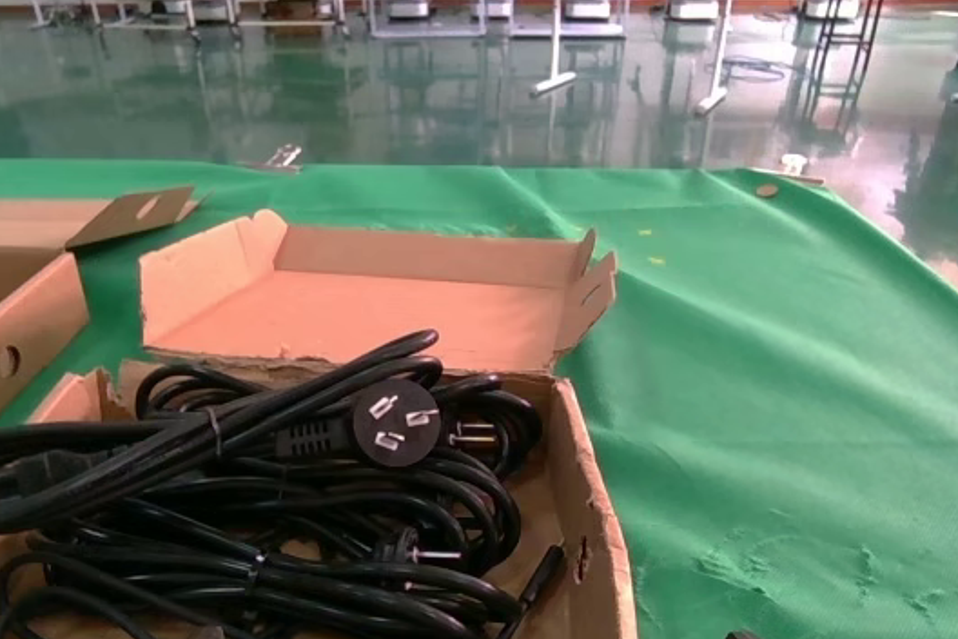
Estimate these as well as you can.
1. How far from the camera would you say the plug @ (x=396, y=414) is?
About 0.300 m.
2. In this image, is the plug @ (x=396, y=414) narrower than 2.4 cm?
No.
